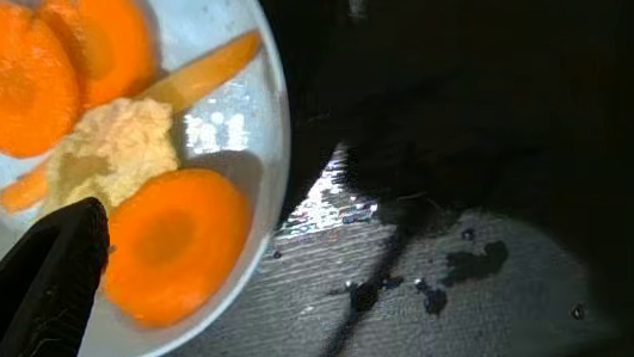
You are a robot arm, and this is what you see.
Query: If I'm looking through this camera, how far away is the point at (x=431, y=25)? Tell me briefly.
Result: Around 20.9 cm.
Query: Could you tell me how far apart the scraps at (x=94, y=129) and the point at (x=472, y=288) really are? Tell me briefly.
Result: I get 11.6 cm.
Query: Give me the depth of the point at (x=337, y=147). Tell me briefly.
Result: Around 22.0 cm.
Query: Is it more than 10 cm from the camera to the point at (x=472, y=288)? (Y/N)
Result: Y
